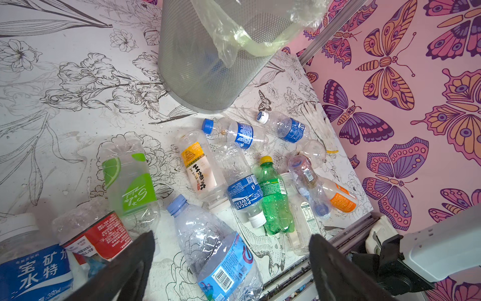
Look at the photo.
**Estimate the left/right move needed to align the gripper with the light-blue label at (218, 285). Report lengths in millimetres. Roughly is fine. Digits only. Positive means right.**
-22

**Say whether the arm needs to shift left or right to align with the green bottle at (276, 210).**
right

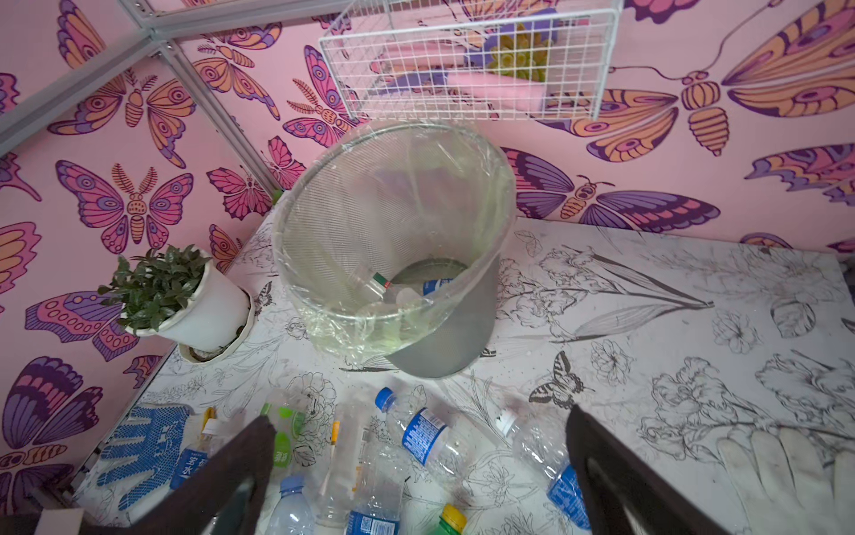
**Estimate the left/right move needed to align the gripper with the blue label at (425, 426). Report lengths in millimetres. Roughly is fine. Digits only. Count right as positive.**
6

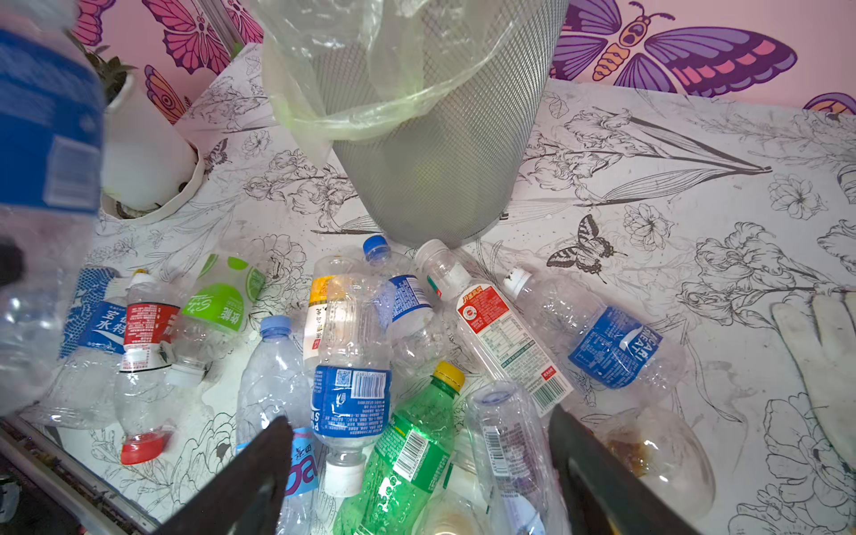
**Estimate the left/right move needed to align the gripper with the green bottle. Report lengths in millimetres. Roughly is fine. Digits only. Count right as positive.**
-11

